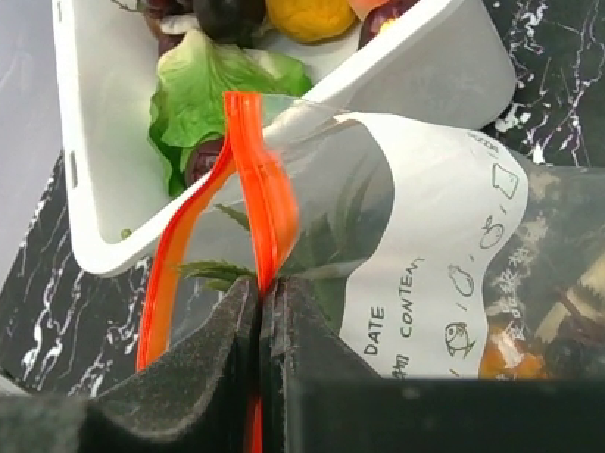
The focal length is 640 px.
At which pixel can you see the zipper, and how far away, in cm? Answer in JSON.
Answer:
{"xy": [268, 202], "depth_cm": 14.2}

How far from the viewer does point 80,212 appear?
43.9cm

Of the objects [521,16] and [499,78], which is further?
[521,16]

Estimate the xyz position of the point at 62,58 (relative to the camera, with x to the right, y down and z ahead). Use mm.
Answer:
(-207, -145, 544)

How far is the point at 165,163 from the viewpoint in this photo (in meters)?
0.514

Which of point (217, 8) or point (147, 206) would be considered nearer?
point (147, 206)

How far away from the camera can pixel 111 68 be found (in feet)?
1.864

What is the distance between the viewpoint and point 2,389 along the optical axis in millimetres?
689

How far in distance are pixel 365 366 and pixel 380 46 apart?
264mm

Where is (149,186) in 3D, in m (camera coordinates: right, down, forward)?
(-0.119, -0.031, 0.494)

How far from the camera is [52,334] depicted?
26.35 inches

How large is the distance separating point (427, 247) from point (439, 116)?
248mm

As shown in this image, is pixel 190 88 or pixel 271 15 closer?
pixel 190 88

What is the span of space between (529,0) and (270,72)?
0.215m

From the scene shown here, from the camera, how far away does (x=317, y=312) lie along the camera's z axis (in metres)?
0.116

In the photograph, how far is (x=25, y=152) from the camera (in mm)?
808

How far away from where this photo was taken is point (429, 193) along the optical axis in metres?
0.171

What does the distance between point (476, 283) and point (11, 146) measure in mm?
755
